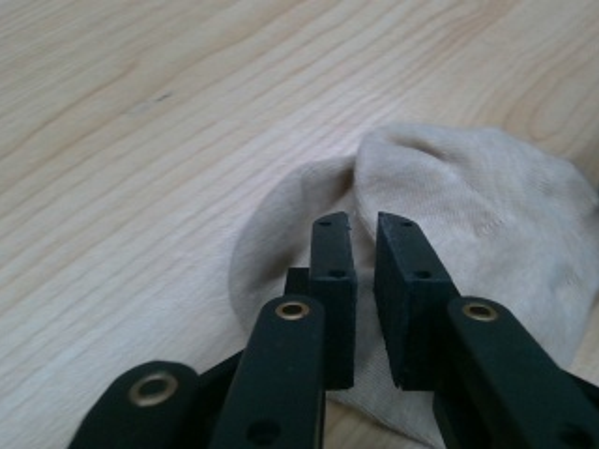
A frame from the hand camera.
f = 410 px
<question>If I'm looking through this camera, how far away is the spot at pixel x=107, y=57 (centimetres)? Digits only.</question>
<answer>16.1</answer>
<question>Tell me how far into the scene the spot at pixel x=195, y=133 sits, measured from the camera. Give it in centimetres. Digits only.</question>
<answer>14.5</answer>
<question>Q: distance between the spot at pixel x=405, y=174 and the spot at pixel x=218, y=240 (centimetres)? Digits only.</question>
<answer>5.9</answer>
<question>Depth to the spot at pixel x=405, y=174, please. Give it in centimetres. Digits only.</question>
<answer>11.1</answer>
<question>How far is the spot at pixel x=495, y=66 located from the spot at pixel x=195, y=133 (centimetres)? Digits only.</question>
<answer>12.1</answer>
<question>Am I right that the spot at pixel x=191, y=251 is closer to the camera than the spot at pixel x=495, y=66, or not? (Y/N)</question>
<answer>Y</answer>
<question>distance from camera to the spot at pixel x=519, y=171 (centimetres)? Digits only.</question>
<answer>11.6</answer>
